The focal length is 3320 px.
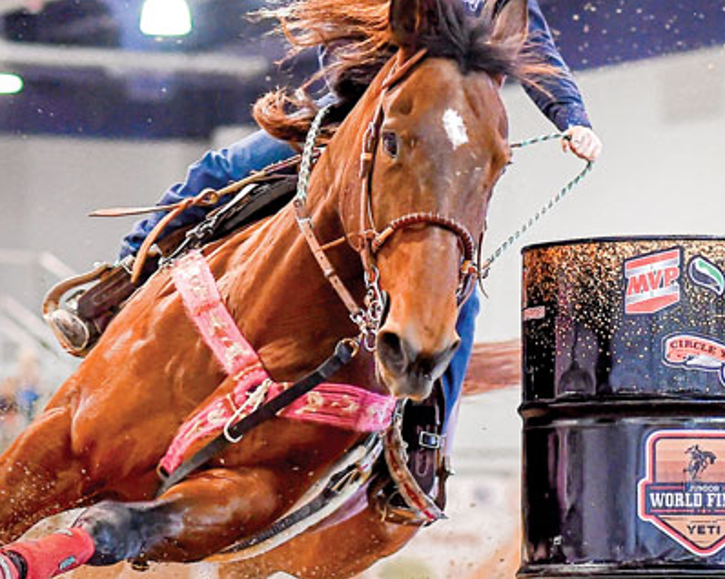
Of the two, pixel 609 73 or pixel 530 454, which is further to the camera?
pixel 609 73

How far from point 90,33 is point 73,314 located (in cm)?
1183

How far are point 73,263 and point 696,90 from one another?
7889mm

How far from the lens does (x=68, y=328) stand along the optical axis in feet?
27.1

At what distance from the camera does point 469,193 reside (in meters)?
6.11

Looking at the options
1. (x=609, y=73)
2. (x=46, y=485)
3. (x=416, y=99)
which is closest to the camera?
(x=416, y=99)

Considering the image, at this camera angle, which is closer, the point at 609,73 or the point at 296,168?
the point at 296,168

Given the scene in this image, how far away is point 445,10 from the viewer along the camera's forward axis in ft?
21.0

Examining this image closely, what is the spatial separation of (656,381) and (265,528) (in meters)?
0.99

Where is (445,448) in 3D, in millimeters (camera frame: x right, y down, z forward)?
(193, 371, 7720)

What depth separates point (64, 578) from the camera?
9.79m

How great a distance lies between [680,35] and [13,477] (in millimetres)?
14557

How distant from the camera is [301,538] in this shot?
7.97 metres

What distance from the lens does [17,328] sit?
66.1 feet

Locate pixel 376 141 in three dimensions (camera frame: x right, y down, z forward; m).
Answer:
(0.03, -0.28, 6.30)

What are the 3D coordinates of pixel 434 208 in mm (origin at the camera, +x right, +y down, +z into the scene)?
(131, -147, 6025)

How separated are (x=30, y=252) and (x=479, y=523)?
4.85m

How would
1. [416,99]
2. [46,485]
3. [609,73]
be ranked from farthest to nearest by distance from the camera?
[609,73] → [46,485] → [416,99]

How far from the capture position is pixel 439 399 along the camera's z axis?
299 inches

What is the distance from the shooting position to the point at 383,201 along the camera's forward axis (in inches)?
243

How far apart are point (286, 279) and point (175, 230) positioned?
49.0 inches

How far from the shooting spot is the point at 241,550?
6.79 metres

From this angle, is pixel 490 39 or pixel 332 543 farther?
pixel 332 543
